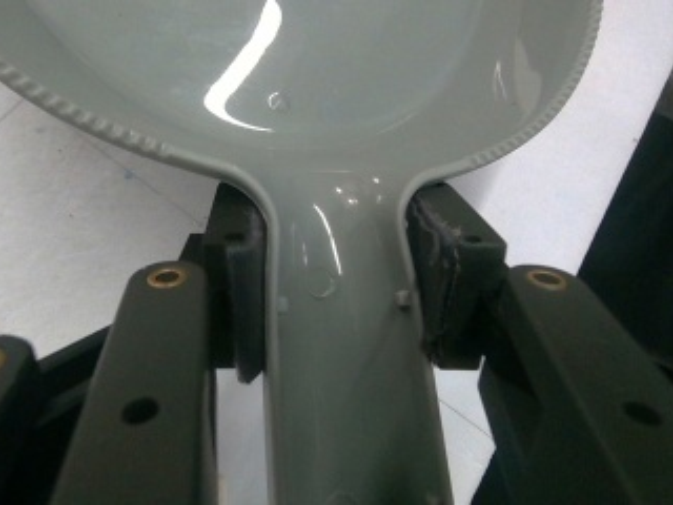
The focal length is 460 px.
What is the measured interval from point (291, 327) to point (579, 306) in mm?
49

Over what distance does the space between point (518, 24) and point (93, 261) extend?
0.488 ft

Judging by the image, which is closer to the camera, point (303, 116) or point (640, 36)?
point (303, 116)

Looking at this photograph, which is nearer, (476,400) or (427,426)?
(427,426)

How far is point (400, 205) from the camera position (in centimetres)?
9.7

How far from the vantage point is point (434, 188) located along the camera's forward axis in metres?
0.103

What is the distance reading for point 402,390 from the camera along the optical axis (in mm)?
84

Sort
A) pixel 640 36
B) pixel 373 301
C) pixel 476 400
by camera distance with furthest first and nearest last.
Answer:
pixel 640 36, pixel 476 400, pixel 373 301

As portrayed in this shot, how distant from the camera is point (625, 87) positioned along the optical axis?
0.709 ft

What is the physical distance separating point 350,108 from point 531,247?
9.6cm

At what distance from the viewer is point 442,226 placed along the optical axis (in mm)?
86

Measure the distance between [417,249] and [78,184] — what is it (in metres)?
0.110

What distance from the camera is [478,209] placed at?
0.178 meters

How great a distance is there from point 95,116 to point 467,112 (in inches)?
3.65

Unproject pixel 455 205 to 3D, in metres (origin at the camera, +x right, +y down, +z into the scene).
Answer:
(0.024, -0.010, 0.095)

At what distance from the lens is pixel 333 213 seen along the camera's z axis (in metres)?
0.096

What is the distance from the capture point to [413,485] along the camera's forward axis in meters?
0.078

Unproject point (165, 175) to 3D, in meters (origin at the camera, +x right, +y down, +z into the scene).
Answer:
(-0.057, -0.026, 0.147)

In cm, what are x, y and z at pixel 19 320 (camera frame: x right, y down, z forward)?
(-9.1, 2.0, 12.4)

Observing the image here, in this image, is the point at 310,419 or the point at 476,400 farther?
the point at 476,400

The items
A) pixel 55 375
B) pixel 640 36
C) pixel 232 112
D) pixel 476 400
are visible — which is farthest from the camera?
pixel 640 36

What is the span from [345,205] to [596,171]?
150mm

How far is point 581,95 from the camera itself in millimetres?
207
